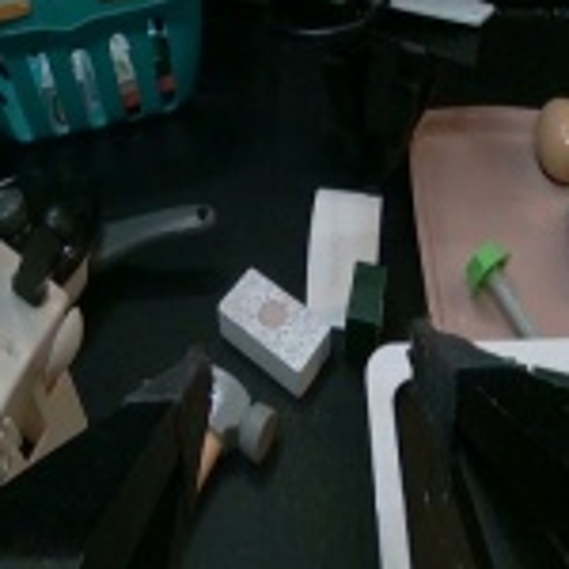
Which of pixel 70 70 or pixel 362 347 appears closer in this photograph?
pixel 362 347

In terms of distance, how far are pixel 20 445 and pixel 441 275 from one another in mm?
278

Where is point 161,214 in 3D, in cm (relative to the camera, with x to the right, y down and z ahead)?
(-8.5, -3.6, 41.3)

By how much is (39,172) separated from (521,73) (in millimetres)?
435

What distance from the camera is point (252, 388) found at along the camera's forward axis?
379 mm

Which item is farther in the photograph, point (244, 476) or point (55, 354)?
point (244, 476)

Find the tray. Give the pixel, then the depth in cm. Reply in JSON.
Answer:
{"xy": [479, 180], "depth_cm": 46.9}

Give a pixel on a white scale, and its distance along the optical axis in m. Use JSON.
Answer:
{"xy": [388, 510], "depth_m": 0.300}

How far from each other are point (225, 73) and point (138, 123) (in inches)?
3.61

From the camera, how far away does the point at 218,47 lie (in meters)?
0.59

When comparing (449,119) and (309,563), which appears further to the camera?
(449,119)

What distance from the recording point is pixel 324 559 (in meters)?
0.32

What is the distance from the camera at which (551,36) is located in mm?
577

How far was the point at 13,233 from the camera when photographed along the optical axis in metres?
0.39

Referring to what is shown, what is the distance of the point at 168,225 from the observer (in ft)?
1.34

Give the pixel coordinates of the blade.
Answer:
[441, 1]

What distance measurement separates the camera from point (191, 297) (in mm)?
421

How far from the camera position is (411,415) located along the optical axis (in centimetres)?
33.4

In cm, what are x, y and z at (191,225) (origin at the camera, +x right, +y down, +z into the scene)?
(-6.3, -3.0, 40.7)

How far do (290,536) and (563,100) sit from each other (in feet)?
1.09
